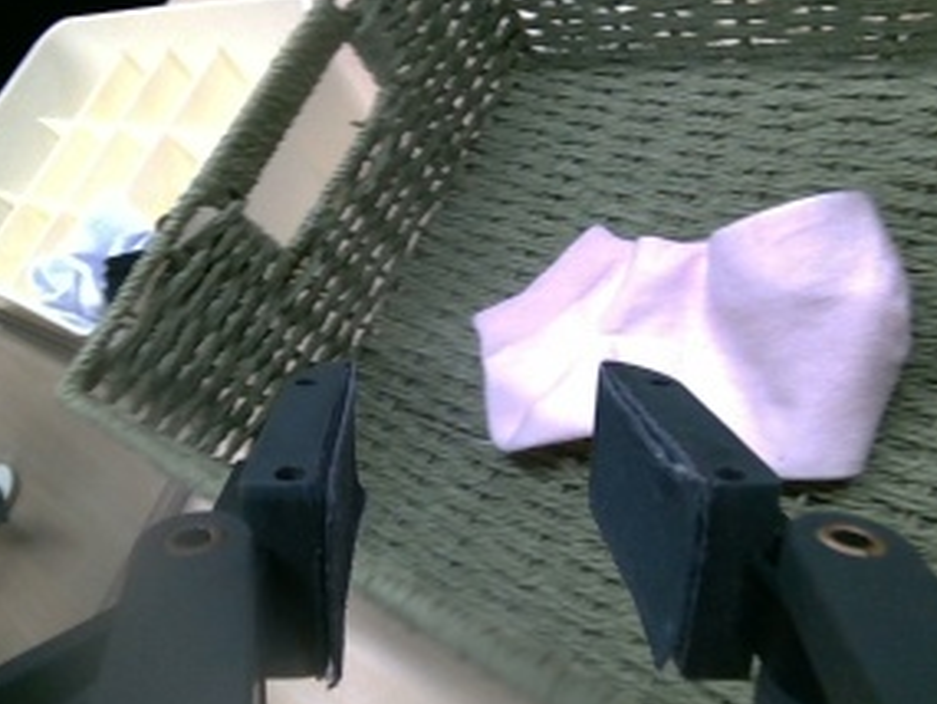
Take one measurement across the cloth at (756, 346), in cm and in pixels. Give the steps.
Physical size ≈ 13.5 cm
Opposite edges: (489, 382), (909, 326)
Size in pixels = √((909 − 489)² + (382 − 326)²) = 424 px
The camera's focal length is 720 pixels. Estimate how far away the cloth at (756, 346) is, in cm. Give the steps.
Distance = focal length × physical size / size in pixels = 720 × 13.5 / 424 = 22.9 cm
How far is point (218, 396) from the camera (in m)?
0.27
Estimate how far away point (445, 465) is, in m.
0.28
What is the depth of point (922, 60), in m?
0.25
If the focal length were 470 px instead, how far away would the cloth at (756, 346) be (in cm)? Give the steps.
Distance = focal length × physical size / size in pixels = 470 × 13.5 / 424 = 15.0 cm
